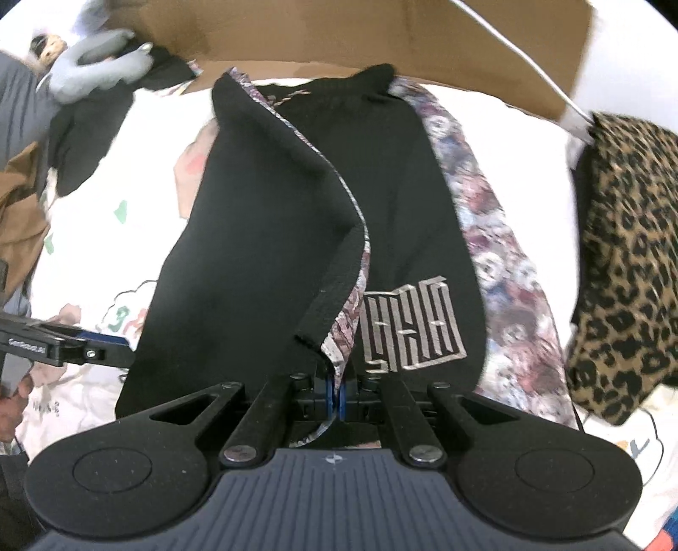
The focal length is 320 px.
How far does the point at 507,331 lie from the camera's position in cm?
24.9

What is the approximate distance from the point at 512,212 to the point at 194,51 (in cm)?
80.7

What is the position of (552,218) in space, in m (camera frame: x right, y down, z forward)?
(0.235, -0.076, 0.277)

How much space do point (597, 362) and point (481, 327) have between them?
0.125 metres

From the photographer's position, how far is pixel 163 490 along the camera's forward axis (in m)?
0.041

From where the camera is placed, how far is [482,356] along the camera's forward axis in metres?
0.252

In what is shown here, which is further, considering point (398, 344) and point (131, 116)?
point (131, 116)

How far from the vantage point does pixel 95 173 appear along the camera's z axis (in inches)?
18.08

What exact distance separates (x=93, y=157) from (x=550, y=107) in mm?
811

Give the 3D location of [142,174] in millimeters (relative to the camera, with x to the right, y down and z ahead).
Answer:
(-327, -191, 433)

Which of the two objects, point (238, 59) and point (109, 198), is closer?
point (109, 198)

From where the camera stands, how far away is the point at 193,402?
0.076 metres

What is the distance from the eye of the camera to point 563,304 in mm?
246

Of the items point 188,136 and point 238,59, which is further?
point 238,59

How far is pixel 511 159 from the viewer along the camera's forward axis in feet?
1.016

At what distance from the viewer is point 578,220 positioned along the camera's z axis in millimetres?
261

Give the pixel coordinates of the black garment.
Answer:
[263,221]

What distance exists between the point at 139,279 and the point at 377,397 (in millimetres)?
381
